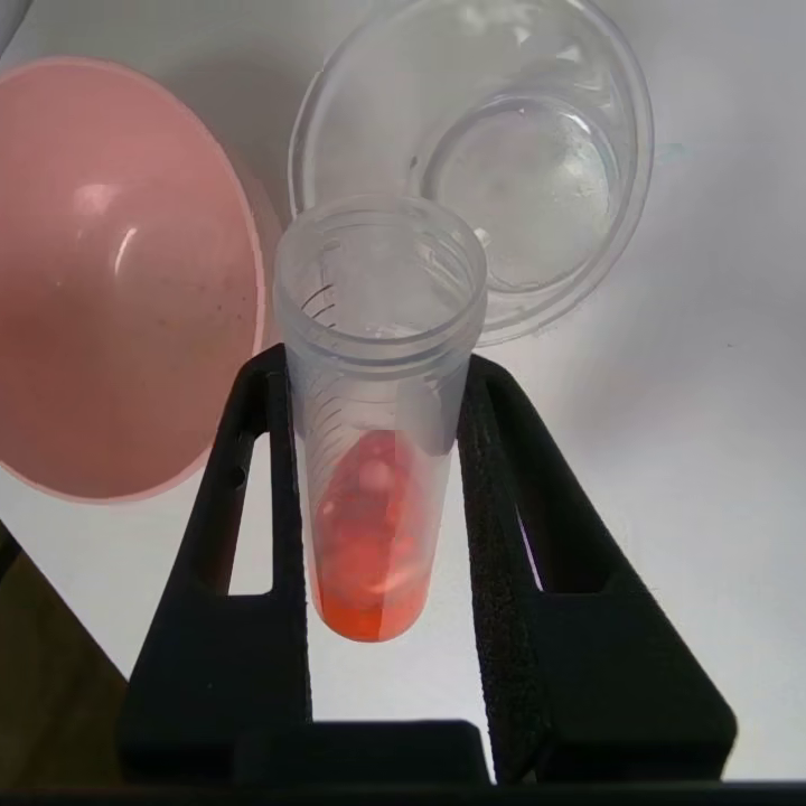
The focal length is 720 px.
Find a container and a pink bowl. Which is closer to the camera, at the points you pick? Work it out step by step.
Container: pixel (371, 359), depth ≈ 10.5 cm
Pink bowl: pixel (86, 261), depth ≈ 31.0 cm
Comparison: 10.5 < 31.0
Closer to the camera: container
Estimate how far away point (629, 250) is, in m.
0.246
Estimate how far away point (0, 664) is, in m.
1.473
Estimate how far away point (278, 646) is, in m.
0.075
